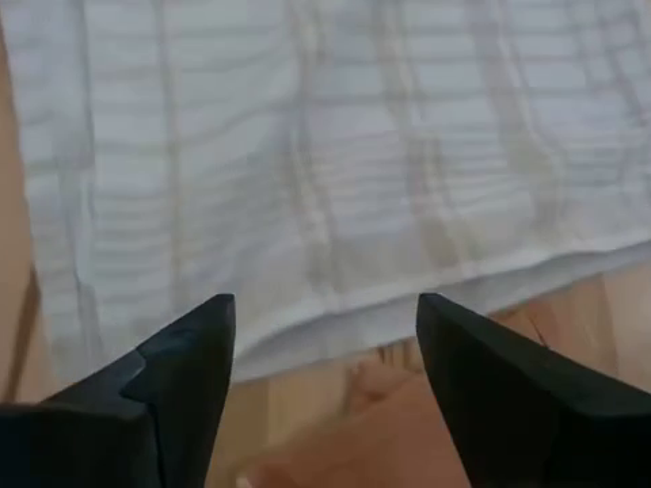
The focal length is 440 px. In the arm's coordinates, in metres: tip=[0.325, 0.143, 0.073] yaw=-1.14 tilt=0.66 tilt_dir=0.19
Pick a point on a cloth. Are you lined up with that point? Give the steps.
Cloth: at (319, 156)
Spot straight below the gripper: (279, 339)
Error right in the picture: about 0.018 m
Error up in the picture: about 0.085 m
Picture right, in the arm's axes = (cos(yaw), sin(yaw)) = (cos(-1.14), sin(-1.14)) = (0.418, -0.909)
Picture up, in the arm's axes = (-sin(yaw), cos(yaw)) = (0.909, 0.418)
Move = error right * picture right + error up * picture up = 0.018 * (0.418, -0.909) + 0.085 * (0.909, 0.418) = (0.085, 0.019) m
Goal = tip + move = (0.325, 0.143) + (0.085, 0.019) = (0.410, 0.162) m
Distance to move = sqrt(0.085^2 + 0.019^2) = 0.087 m
Lined up (within 0.02 m)? 0.087 >= 0.02, so no
